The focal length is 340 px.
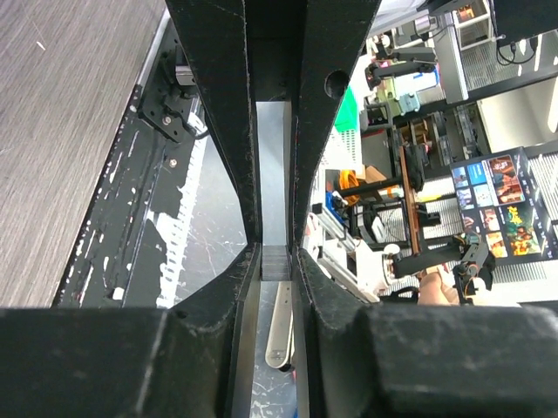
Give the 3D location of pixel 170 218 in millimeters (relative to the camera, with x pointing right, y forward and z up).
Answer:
(-135, 423, -10)

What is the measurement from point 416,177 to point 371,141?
59.60 inches

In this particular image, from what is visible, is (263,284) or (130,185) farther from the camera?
(263,284)

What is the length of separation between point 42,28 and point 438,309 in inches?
16.69

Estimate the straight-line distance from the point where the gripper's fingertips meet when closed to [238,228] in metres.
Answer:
0.402

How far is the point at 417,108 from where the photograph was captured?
3983mm

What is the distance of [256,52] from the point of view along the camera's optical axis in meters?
0.119

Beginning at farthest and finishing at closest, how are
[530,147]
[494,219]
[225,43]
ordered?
1. [530,147]
2. [494,219]
3. [225,43]

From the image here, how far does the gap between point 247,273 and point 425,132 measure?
14.951 ft

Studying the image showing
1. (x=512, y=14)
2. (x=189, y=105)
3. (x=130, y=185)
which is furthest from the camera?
(x=512, y=14)

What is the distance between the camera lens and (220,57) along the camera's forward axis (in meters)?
0.104

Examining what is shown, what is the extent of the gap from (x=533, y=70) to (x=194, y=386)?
485.3 cm

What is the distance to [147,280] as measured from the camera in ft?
1.231

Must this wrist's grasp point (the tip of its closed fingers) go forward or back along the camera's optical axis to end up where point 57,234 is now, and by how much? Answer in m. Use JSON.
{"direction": "forward", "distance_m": 0.153}

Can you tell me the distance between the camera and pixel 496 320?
34 mm

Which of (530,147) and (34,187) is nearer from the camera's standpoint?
(34,187)

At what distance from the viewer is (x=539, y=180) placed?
130.69 inches

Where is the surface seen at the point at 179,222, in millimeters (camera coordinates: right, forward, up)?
(-127, 434, -15)

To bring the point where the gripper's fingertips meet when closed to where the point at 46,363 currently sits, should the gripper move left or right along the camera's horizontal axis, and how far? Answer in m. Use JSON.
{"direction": "left", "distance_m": 0.019}

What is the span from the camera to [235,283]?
9.6 cm

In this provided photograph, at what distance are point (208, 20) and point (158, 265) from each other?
340 millimetres

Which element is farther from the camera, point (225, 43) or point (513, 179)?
point (513, 179)

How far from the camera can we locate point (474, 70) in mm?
3951

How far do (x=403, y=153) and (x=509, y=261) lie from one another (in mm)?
1381

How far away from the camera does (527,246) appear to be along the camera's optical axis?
10.018 ft

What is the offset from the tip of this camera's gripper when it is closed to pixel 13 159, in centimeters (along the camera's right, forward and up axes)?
(-22.0, 13.3, 5.9)

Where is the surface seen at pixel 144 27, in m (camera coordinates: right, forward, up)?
(-0.180, 0.452, 0.244)
